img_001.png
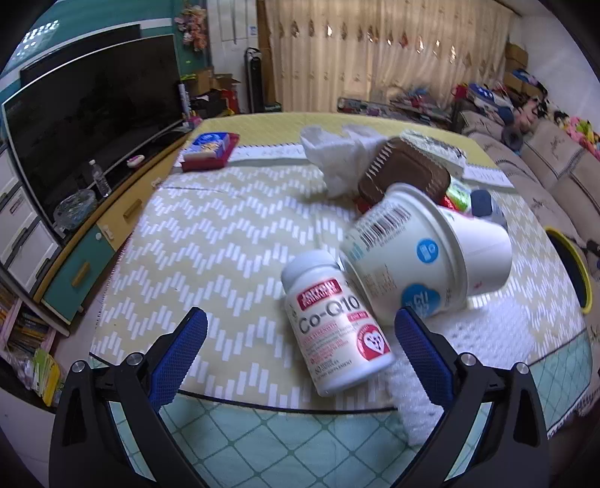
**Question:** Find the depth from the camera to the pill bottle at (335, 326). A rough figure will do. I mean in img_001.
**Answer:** 109 mm

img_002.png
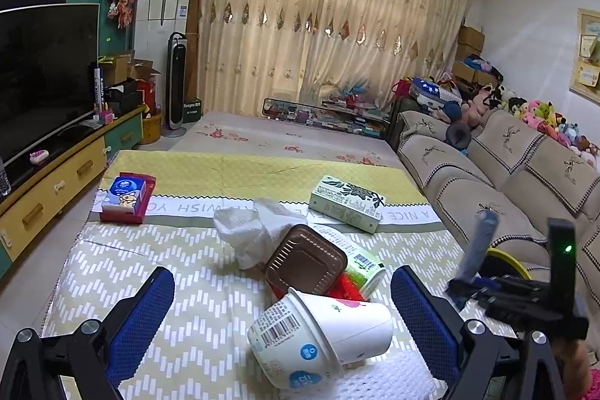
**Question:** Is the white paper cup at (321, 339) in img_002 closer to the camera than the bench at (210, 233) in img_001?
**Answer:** yes

